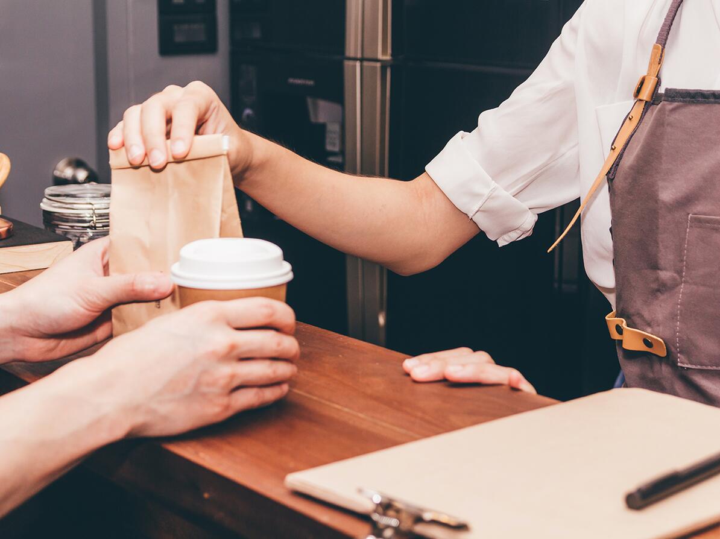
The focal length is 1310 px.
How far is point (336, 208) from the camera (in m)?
1.404
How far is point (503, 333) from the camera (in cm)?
197.5
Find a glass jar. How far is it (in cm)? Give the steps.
Position in the image: (78, 211)
Endpoints: (40, 207), (110, 214)
Apparent span = sqrt((110 - 40)**2 + (214 - 207)**2) = 70 px
True span ~ 8.0 cm
Distance = focal length * true span / apparent span = 1310 * 8.0 / 70 = 149.7 cm
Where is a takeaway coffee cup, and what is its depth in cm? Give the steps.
Position in the image: (231, 271)
Endpoints: (170, 272), (292, 267)
Apparent span = sqrt((292 - 170)**2 + (272 - 267)**2) = 122 px
True span ~ 9.2 cm
Distance = focal length * true span / apparent span = 1310 * 9.2 / 122 = 98.8 cm
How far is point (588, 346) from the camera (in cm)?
185.6
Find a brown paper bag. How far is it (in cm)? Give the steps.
Position in the image: (167, 216)
Endpoints: (112, 330), (216, 134)
Apparent span = sqrt((216 - 112)**2 + (330 - 134)**2) = 222 px
True span ~ 18.2 cm
Distance = focal length * true span / apparent span = 1310 * 18.2 / 222 = 107.4 cm
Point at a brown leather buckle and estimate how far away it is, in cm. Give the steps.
Position in the image: (634, 337)
Endpoints: (605, 321), (667, 354)
Apparent span = sqrt((667 - 605)**2 + (354 - 321)**2) = 70 px
True span ~ 6.7 cm
Distance = focal length * true span / apparent span = 1310 * 6.7 / 70 = 125.4 cm
